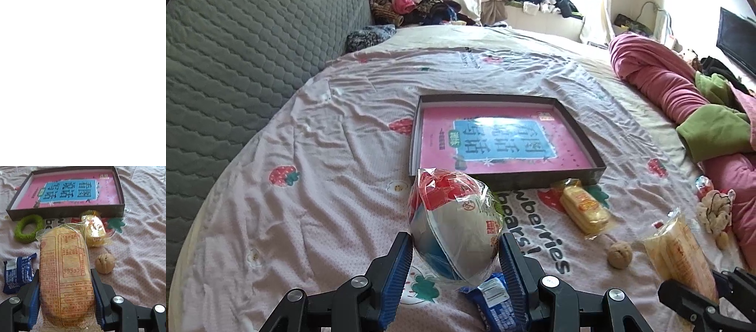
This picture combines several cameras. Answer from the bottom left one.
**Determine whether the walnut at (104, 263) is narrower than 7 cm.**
Yep.

